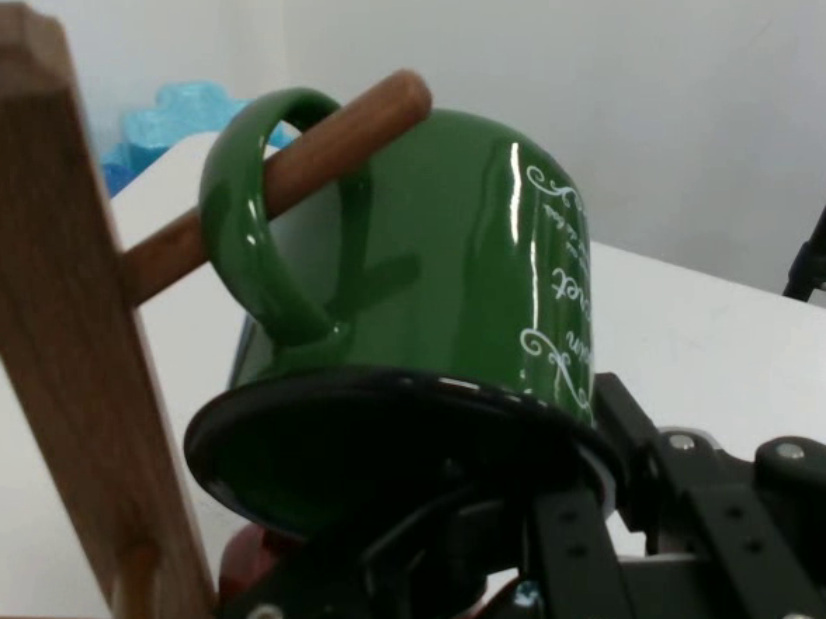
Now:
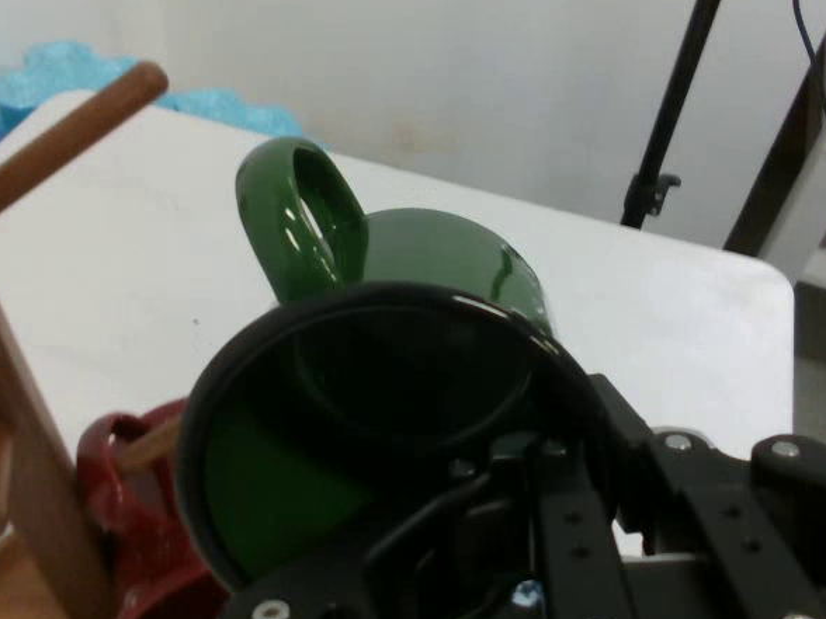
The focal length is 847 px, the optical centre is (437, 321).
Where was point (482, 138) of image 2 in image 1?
[613, 196]
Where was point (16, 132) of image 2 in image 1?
[144, 174]
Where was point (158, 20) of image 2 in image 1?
[285, 66]
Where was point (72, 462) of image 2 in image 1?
[216, 581]
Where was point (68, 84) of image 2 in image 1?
[199, 126]
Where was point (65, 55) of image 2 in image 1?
[197, 95]
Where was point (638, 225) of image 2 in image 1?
[805, 298]
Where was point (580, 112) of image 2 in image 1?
[725, 173]
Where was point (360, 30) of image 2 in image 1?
[491, 80]
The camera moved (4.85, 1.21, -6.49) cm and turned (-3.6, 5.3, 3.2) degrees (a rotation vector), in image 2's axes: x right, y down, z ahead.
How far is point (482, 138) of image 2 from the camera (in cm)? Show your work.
Same point in image 1: (613, 196)
Lens distortion: small
Without the rotation = (613, 196) rotated by (3.6, -5.3, -3.2) degrees = (525, 136)
Parallax in x = 525 - 482 = 43 px
Pixels from centre = 525 - 437 = 88 px
Depth = (focal length * move right - pixels from centre * move ahead) / parallax = (847 * 4.85 - 88 * (-6.49)) / 43 = (4107.95 - (-571.12)) / 43 = 4679.07 / 43 = 108.8 cm
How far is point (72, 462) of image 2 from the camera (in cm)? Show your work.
Same point in image 1: (216, 581)
Lens distortion: small
Without the rotation = (216, 581) rotated by (3.6, -5.3, -3.2) degrees = (149, 544)
Parallax in y = 544 - 462 = 82 px
Pixels from centre = 544 - 321 = 223 px
Depth = (focal length * move down - pixels from centre * move ahead) / parallax = (847 * 1.21 - 223 * (-6.49)) / 82 = (1024.87 - (-1447.27)) / 82 = 2472.14 / 82 = 30.1 cm
